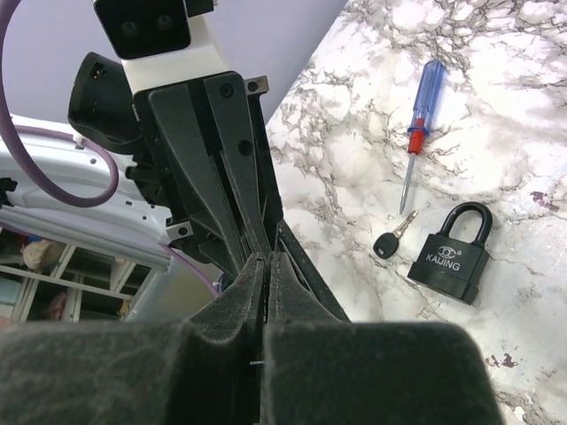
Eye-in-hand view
What's the z-distance of the surface at (x=330, y=190) from the camera? Answer in a sentence.
I'd estimate 49.0 cm.

Determine whether the surface at (x=188, y=29) is located at a distance greater than 10 cm from the camera. Write 1 for yes and 0 for no.
1

Estimate depth: the surface at (x=312, y=239). Answer in a sentence.
I'd say 48.2 cm.

Of the two, the surface at (x=210, y=128) and the surface at (x=45, y=297), which one is farther back? Answer in a sentence.
The surface at (x=45, y=297) is the more distant one.

Along the viewing direction, how far away is the surface at (x=192, y=95)? Answer in a sentence.
Its depth is about 18.6 cm.

What's the depth to the surface at (x=174, y=175)? Tell me briefly.
Roughly 20.6 cm from the viewpoint.

